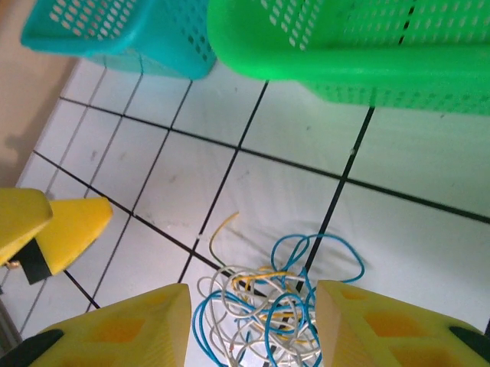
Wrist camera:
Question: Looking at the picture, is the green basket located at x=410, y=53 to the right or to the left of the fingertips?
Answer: Right.

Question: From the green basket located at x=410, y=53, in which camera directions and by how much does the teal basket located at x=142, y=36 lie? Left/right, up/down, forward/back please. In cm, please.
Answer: Left by 14.1cm, up by 6.6cm, forward by 11.9cm.

